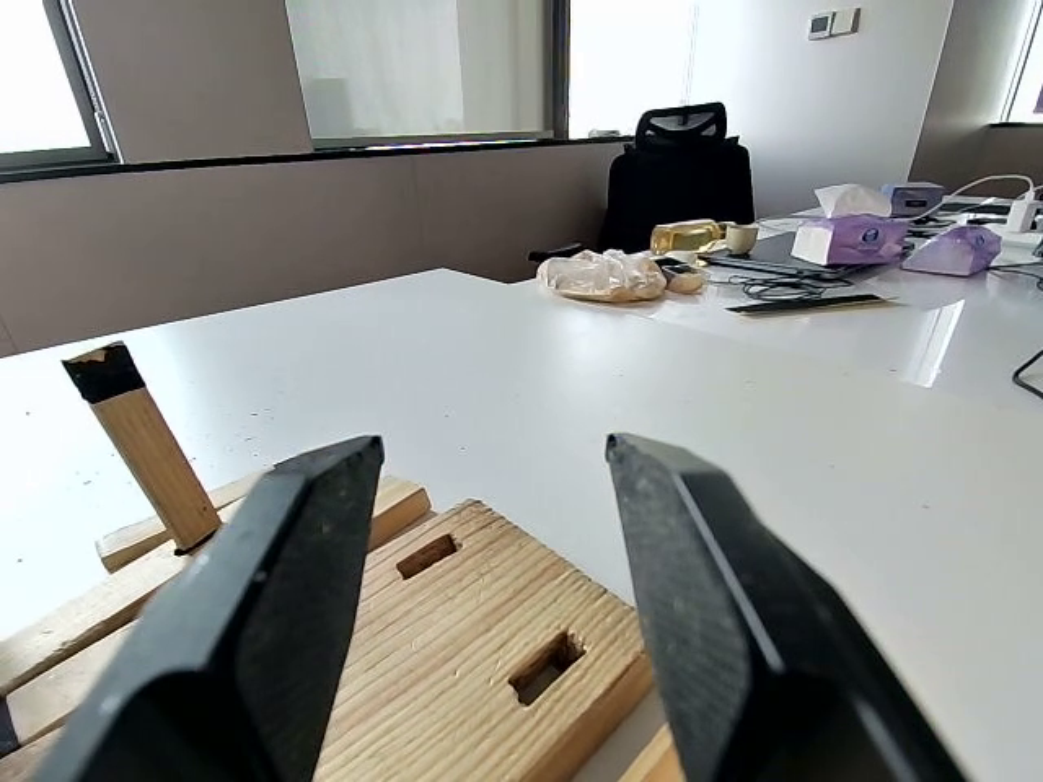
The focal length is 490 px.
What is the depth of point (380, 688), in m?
0.19
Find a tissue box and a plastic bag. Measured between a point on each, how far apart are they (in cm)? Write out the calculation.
Tissue box: pixel (856, 240), depth ≈ 75.2 cm
Plastic bag: pixel (600, 272), depth ≈ 72.9 cm
Gap across the image ≈ 39.6 cm
Depth gap = 75.2 - 72.9 = 2.3 cm
Distance = √(gap across the image² + depth gap²) = √(39.6² + 2.3²) = 39.7 cm
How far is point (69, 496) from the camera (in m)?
0.36
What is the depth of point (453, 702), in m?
0.18
